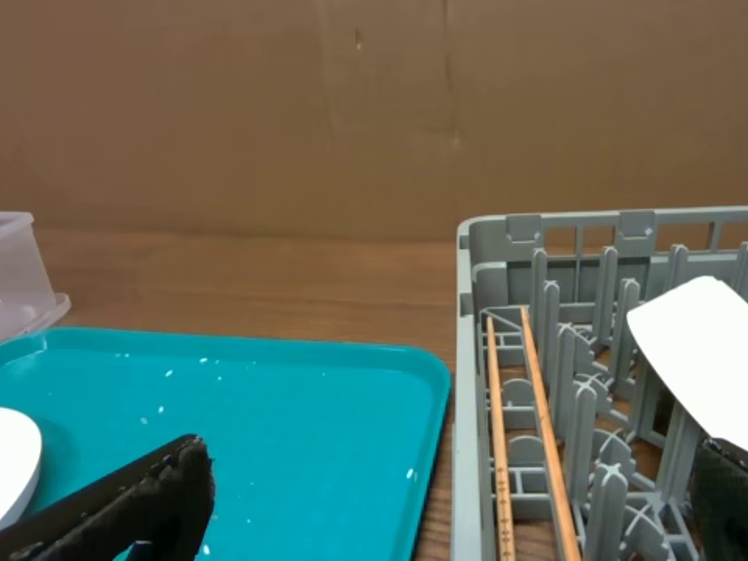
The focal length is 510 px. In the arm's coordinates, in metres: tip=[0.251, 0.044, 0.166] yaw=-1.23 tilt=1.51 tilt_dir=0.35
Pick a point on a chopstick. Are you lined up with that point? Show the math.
Chopstick: pixel (505, 519)
Spot straight below the gripper: below the image
Error right in the image ≈ 0.020 m
Error up in the image ≈ 0.098 m
Image right, in the arm's axes = (cos(yaw), sin(yaw)) = (cos(-1.23), sin(-1.23)) = (0.334, -0.942)
Image up, in the arm's axes = (-sin(yaw), cos(yaw)) = (0.942, 0.334)
Move = error right * image right + error up * image up = 0.020 * (0.334, -0.942) + 0.098 * (0.942, 0.334) = (0.099, 0.014) m
Target = tip + move = (0.251, 0.044) + (0.099, 0.014) = (0.350, 0.058) m
Distance to move = sqrt(0.099^2 + 0.014^2) = 0.100 m
Lined up (within 0.02 m)? 0.100 >= 0.02, so no
